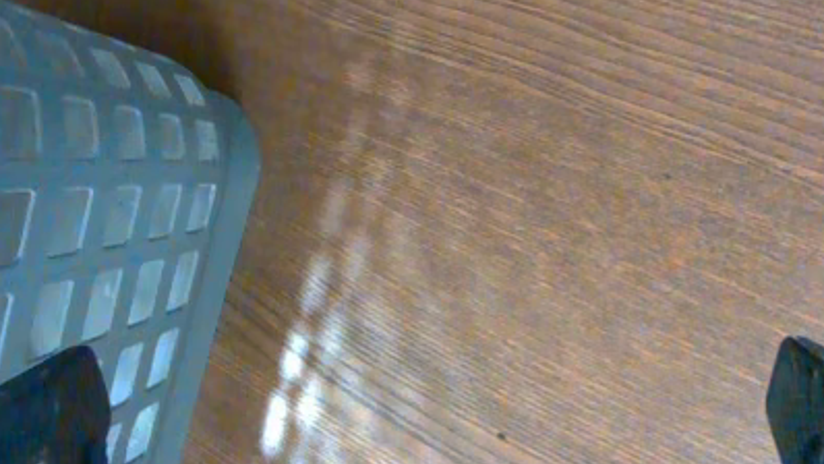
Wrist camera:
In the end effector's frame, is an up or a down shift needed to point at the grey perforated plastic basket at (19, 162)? down
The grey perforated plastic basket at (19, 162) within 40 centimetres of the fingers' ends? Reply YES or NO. YES
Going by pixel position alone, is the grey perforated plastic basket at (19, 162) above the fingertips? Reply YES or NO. YES
